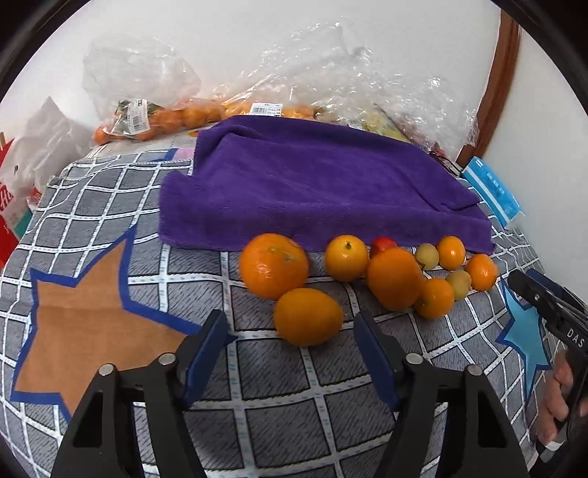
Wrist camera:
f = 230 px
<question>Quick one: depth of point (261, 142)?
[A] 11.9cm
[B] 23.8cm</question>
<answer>B</answer>
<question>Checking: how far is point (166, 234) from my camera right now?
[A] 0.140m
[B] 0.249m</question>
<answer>A</answer>
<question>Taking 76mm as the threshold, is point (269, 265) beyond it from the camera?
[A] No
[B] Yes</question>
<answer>B</answer>
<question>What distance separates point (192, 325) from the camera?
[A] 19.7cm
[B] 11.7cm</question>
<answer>B</answer>
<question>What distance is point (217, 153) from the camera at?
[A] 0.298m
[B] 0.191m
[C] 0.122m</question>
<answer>B</answer>
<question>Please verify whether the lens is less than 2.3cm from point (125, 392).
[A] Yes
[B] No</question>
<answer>B</answer>
